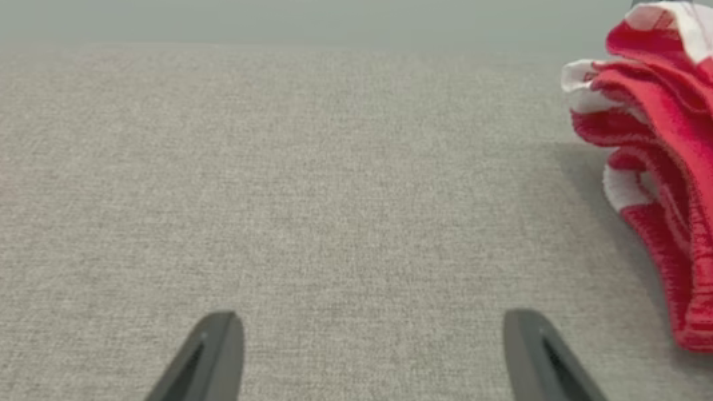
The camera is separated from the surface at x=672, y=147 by 18.5cm.
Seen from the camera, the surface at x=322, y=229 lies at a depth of 23.7cm.
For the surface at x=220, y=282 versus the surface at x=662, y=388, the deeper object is the surface at x=220, y=282.
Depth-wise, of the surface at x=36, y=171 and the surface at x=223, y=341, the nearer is the surface at x=223, y=341.
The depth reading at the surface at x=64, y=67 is 37.5cm.
